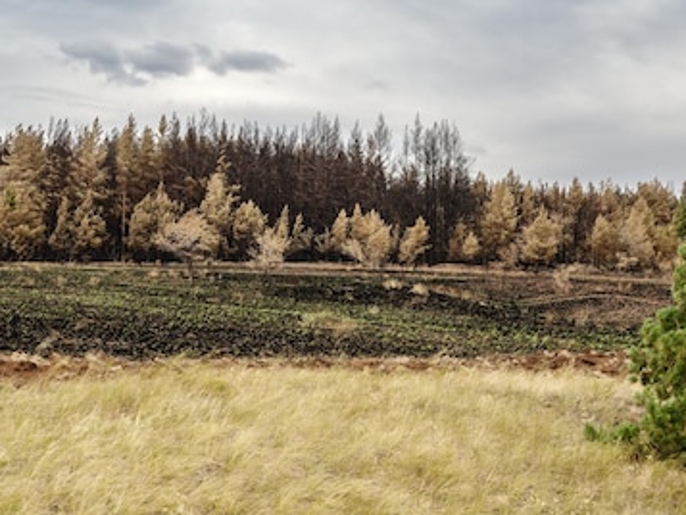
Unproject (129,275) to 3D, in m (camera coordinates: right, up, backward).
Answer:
(-13.08, -1.13, -42.58)

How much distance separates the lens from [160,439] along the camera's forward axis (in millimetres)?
6751

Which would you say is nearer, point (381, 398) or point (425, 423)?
point (425, 423)

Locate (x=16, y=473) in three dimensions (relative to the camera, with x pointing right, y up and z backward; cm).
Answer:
(-265, -176, -565)

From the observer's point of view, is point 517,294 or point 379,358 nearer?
point 379,358

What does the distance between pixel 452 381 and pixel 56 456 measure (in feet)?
22.4

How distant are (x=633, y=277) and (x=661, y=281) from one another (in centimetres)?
302

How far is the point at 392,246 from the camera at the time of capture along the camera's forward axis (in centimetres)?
6799

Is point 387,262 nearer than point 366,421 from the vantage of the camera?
No

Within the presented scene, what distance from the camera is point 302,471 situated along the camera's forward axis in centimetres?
613

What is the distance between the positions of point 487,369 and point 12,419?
926 centimetres

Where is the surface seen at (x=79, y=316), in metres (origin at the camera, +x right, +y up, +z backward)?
(-8.16, -1.82, -21.54)

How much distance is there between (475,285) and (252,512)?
144ft

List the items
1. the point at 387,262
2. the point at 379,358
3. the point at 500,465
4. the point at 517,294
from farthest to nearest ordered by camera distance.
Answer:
1. the point at 387,262
2. the point at 517,294
3. the point at 379,358
4. the point at 500,465

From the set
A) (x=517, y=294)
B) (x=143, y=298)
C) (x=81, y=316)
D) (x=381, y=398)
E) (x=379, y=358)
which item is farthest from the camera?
(x=517, y=294)

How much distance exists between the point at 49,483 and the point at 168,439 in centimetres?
147

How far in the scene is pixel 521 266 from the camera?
7192cm

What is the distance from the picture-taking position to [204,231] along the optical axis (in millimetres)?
51765

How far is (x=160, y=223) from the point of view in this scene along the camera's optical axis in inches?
2218

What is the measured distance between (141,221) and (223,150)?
74.5ft

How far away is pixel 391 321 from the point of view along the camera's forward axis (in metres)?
25.9

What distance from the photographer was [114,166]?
75494 mm

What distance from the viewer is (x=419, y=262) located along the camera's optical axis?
7430cm
